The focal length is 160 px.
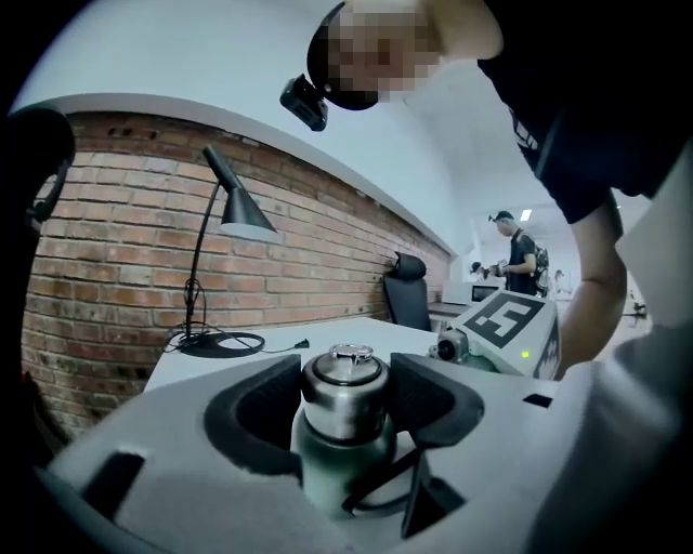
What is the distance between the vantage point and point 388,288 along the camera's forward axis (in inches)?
35.75

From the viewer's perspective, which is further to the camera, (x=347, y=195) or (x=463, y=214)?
(x=463, y=214)

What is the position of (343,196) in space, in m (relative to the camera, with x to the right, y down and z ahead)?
(-0.021, -0.421, 0.803)

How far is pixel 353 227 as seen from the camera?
2.808 ft

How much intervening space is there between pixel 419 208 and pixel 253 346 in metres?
1.309

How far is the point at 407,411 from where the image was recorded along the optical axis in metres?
0.072

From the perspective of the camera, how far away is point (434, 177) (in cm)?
149.4

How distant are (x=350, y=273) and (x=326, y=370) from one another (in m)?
0.763

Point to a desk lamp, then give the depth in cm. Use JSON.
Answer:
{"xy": [233, 211], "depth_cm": 30.6}

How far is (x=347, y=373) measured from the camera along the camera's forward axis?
0.261 feet

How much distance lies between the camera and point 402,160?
0.990m

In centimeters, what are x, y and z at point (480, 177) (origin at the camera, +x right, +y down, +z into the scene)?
(222.2, -166.5, 205.0)

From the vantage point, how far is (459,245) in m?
2.253

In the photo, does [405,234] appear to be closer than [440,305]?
Yes

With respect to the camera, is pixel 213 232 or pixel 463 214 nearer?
pixel 213 232

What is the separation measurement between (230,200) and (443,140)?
301.5 cm

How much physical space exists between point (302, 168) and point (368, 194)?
0.384 meters

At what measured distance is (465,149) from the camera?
1.923 m

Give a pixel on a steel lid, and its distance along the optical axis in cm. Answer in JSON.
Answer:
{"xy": [344, 386], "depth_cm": 7.4}
